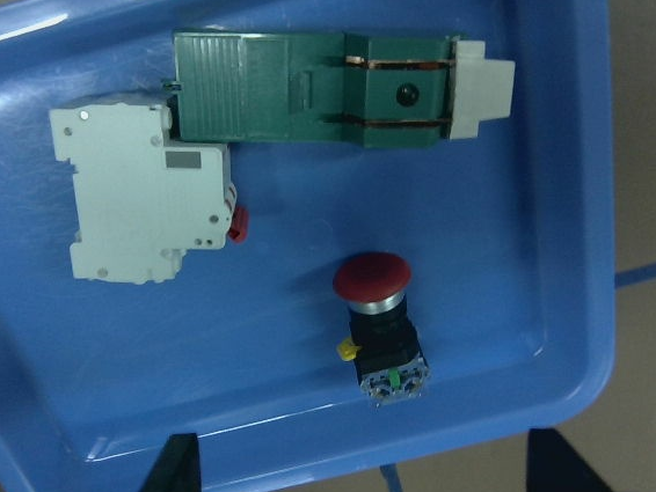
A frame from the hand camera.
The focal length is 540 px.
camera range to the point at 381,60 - 194mm
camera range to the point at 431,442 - 298mm
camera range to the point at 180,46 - 202mm
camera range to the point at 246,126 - 214mm
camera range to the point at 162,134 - 209mm
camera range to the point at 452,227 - 275mm
